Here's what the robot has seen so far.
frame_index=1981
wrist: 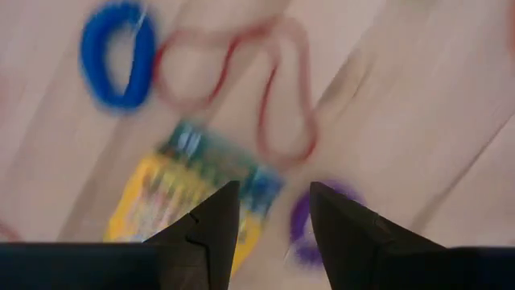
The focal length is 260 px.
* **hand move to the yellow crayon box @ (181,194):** left 2 inches, down 0 inches and forward 1 inch
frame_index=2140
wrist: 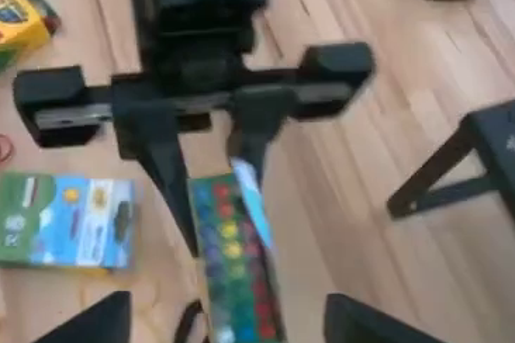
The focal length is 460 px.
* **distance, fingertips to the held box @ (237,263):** 4 inches
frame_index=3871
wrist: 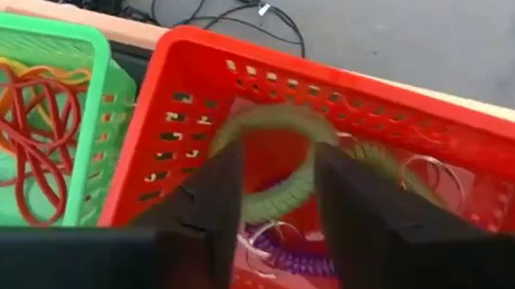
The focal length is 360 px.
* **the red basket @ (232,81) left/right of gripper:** left
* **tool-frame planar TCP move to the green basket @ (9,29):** left 3 inches and up 1 inch
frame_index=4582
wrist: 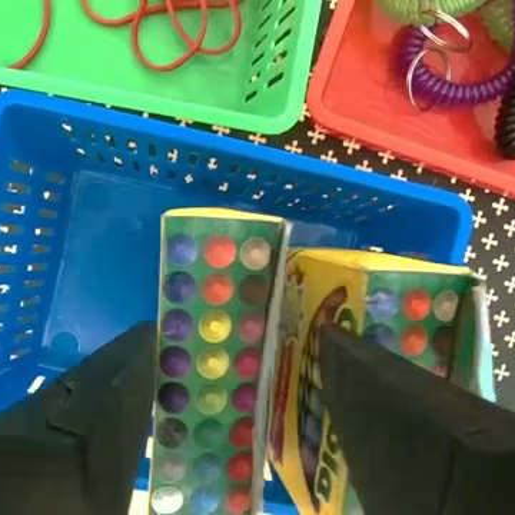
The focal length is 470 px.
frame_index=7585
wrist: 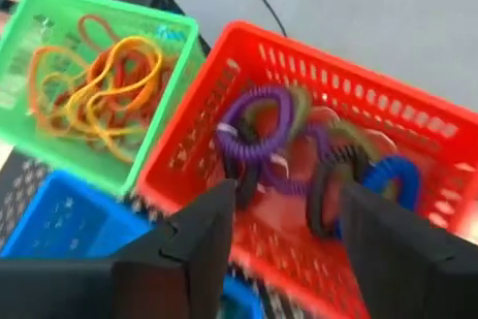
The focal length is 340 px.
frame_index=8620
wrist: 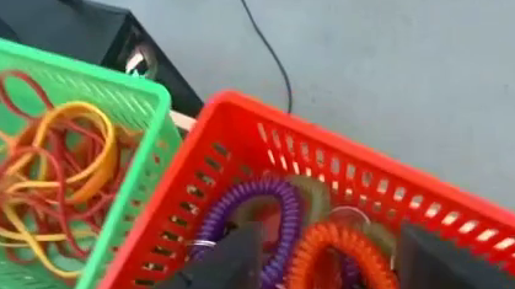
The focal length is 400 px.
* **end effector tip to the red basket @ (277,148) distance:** 3 inches
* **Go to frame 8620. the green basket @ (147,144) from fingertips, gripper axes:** left 3 inches, up 0 inches and forward 2 inches
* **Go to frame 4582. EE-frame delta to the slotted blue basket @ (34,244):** left 3 inches, up 0 inches and forward 3 inches
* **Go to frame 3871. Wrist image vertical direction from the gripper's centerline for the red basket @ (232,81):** up
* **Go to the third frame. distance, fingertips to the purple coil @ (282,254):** 2 inches
